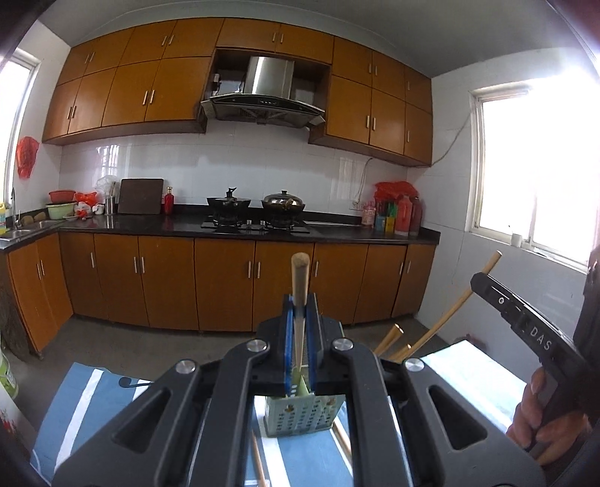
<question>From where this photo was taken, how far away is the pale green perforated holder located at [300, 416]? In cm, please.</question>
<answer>30.4cm</answer>
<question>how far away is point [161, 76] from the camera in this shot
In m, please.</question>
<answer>1.094m</answer>
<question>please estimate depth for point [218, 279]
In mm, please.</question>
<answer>1387mm</answer>
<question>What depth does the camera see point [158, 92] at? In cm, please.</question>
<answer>112.8cm</answer>
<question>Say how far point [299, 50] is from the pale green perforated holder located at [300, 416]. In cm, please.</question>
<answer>204.1cm</answer>
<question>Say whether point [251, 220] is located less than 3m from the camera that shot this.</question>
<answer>yes</answer>
